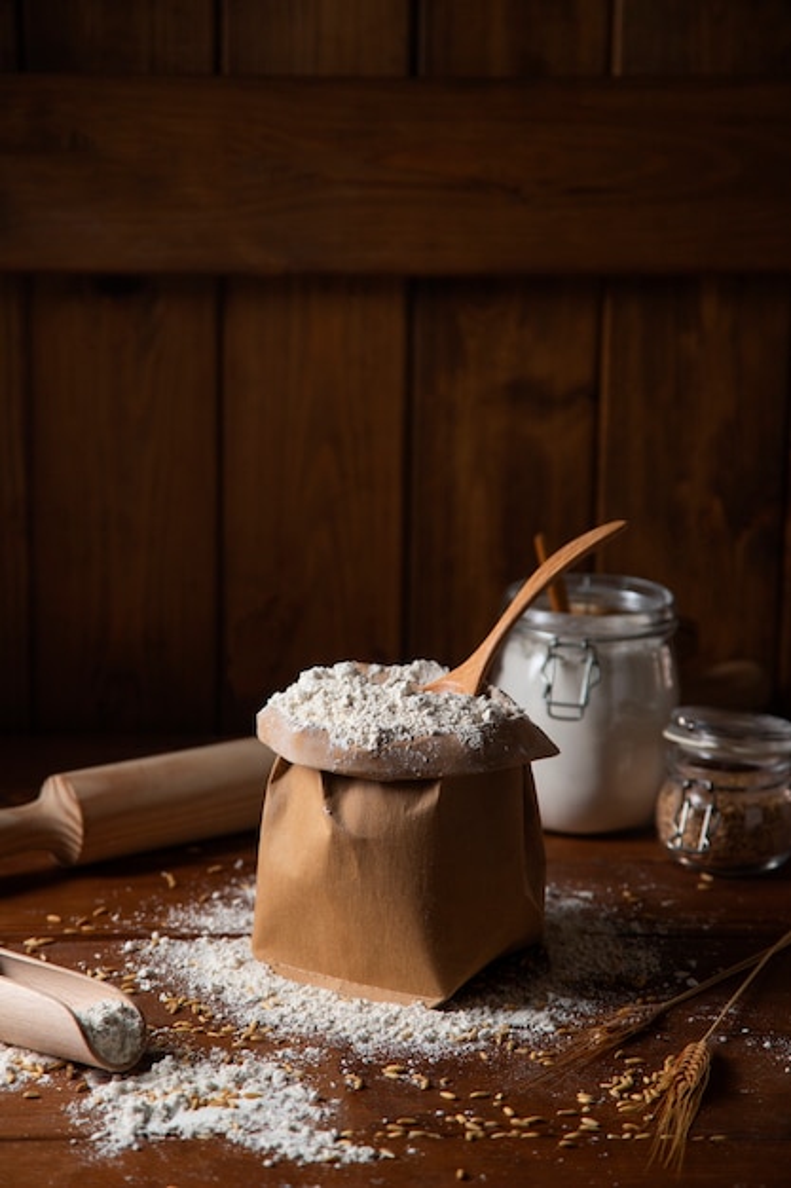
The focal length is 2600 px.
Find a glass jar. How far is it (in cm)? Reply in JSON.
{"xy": [596, 699], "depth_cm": 138.3}
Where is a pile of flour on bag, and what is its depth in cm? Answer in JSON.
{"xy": [389, 706], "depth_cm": 119.1}
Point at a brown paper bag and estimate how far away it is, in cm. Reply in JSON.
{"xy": [397, 879], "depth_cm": 117.4}
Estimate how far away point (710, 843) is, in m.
1.348
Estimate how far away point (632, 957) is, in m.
1.247
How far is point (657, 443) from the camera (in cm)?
156.1
